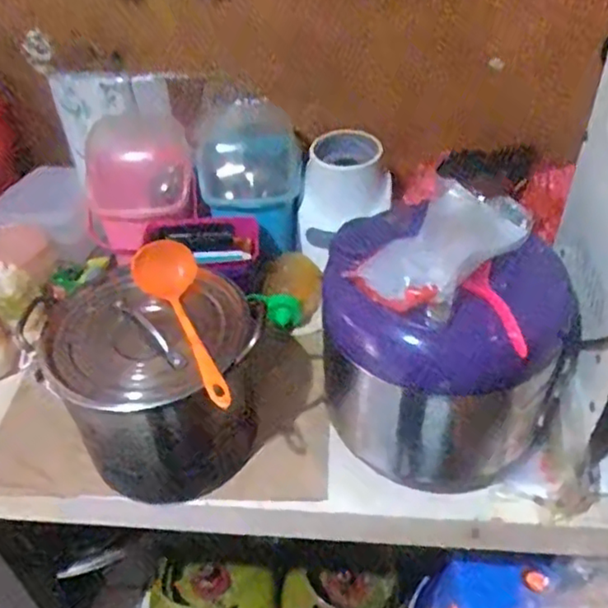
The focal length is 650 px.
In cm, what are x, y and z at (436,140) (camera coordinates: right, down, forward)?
(22.0, -27.3, 108.3)

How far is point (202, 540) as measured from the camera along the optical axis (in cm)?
125.6

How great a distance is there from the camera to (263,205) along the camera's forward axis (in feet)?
3.346

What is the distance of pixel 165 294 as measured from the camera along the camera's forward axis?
31.36 inches

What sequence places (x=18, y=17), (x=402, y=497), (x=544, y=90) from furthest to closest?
(x=544, y=90)
(x=18, y=17)
(x=402, y=497)

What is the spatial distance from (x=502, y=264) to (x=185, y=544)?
2.858 feet

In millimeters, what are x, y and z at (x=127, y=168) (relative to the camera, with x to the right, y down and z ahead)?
(-268, -206, 986)

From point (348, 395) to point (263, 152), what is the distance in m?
0.454

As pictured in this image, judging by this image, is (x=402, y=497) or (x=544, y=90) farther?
(x=544, y=90)

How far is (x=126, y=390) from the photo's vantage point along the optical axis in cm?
69.4

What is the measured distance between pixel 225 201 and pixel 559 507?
628 mm

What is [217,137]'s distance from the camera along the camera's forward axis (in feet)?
3.282

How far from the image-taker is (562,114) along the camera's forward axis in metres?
1.027

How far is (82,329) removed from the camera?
2.457 ft

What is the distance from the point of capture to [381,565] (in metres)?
1.247

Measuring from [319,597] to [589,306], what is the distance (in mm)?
845

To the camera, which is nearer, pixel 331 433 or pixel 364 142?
pixel 331 433

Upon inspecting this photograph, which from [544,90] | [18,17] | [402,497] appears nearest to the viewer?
[402,497]

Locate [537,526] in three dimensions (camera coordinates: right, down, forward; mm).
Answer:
(269, 256, 750)

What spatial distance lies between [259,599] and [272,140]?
2.829ft

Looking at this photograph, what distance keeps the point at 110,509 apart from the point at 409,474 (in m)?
0.390

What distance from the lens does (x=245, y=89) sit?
3.255 feet
